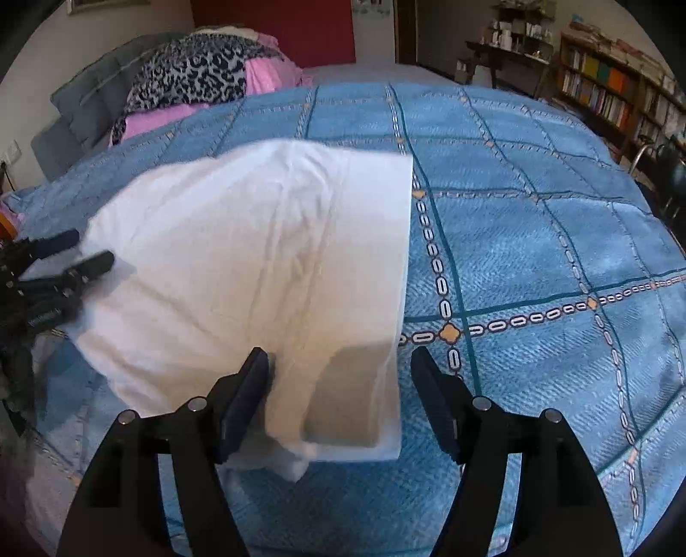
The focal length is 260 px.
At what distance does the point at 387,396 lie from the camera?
10.5 centimetres

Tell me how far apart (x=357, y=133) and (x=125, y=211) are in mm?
279

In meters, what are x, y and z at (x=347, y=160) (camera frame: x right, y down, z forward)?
(0.005, -0.081, 0.160)

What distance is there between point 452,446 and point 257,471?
3.81 inches

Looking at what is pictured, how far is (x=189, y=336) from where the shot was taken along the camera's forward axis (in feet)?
0.414

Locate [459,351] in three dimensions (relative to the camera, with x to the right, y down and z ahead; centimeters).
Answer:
(6.8, 3.8, 13.4)

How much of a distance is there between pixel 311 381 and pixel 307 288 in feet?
0.152

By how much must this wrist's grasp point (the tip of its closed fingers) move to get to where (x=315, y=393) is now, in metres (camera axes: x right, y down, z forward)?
(-0.011, 0.011, -0.023)

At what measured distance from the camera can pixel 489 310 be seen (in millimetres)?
146

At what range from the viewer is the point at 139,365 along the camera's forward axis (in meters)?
0.112

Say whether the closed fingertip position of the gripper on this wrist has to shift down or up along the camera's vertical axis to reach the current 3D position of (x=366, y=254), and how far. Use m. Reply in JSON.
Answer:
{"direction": "up", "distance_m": 0.051}

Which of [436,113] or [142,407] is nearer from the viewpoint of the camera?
[142,407]

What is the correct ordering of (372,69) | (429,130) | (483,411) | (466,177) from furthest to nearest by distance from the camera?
(372,69) → (429,130) → (466,177) → (483,411)

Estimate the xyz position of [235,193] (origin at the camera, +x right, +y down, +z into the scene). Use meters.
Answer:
(-0.072, -0.063, 0.167)

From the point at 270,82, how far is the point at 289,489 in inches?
37.65

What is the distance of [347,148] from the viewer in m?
0.279

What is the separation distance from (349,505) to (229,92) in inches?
37.28

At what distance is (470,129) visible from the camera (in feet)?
0.959

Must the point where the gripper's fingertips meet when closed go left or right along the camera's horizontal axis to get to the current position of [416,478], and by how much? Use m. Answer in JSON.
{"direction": "right", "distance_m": 0.036}

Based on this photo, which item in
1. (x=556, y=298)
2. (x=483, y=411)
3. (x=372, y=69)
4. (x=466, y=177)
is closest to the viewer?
(x=483, y=411)

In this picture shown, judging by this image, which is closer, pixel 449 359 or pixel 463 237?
pixel 449 359

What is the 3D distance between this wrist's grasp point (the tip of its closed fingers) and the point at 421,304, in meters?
0.060

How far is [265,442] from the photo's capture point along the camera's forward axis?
0.328ft

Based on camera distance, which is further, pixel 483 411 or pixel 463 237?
pixel 463 237

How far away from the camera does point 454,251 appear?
0.578ft

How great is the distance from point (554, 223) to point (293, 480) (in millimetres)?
286

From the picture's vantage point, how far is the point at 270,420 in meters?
0.103
